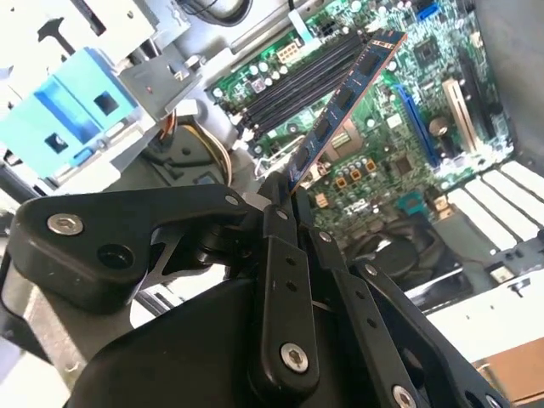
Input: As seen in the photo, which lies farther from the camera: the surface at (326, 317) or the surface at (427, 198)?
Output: the surface at (427, 198)
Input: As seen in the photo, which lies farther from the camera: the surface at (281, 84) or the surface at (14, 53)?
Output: the surface at (281, 84)
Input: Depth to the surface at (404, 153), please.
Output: 37.2 cm
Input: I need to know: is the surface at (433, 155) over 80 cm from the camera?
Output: nope
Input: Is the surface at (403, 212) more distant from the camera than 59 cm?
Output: nope
